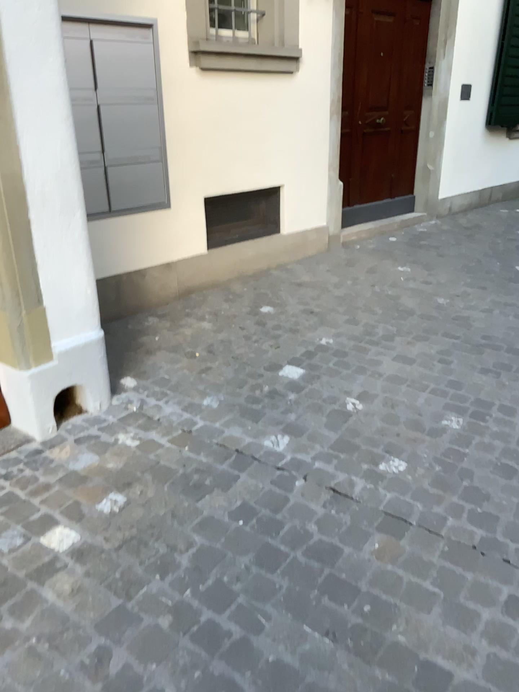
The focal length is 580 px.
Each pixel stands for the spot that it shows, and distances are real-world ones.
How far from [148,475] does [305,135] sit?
312 centimetres

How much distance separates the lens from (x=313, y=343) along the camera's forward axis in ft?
10.4

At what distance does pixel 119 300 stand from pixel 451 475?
220 centimetres

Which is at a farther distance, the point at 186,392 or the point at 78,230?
the point at 186,392

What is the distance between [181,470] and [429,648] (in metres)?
1.05

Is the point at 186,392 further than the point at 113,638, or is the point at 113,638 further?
the point at 186,392

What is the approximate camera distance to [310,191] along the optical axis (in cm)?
456

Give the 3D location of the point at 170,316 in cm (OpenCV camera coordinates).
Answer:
(-55, -14, 357)

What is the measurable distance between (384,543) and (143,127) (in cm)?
264

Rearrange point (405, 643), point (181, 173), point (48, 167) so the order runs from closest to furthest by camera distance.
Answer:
point (405, 643) < point (48, 167) < point (181, 173)

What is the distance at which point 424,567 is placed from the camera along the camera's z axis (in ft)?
5.59

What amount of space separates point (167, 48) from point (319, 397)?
2.20 meters

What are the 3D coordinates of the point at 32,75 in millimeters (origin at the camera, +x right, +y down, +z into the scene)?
(-783, -910, 1997)

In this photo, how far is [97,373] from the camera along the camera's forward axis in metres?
2.49

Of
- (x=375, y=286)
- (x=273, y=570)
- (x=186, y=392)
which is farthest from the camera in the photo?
(x=375, y=286)

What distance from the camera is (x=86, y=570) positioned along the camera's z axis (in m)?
1.70

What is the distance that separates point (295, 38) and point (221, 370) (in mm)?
2576

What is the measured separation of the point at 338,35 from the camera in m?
4.34

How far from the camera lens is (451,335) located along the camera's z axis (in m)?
3.27

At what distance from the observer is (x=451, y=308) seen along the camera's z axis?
366cm

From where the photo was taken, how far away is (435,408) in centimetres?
255

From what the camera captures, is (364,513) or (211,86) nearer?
(364,513)

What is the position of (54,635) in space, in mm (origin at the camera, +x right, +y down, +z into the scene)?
(-531, 771, 1497)
